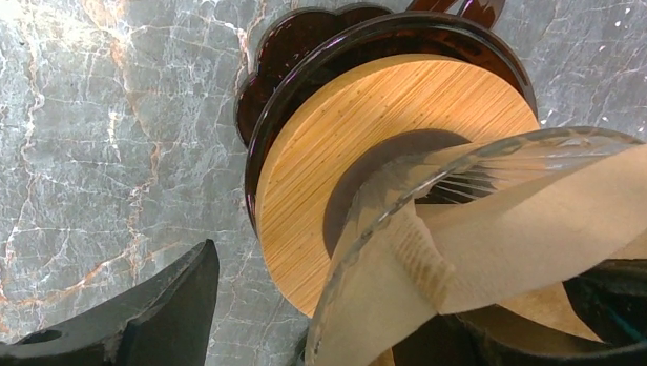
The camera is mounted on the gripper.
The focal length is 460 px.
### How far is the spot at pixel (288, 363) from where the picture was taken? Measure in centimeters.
Looking through the camera, the spot at pixel (288, 363) is about 30.7 cm away.

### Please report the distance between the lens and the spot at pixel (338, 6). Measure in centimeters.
Relative to the camera, the spot at pixel (338, 6) sits at a depth of 20.8 cm.

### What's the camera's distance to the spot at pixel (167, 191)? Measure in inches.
Relative to the camera, the spot at pixel (167, 191) sits at a depth of 8.9 in.

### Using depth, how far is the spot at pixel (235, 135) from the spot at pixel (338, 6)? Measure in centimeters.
A string stretched from the spot at pixel (235, 135) to the spot at pixel (338, 6) would measure 7.6 cm.

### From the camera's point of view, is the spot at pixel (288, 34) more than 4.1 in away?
yes

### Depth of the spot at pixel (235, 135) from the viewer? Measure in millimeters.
The spot at pixel (235, 135) is at a depth of 222 mm.

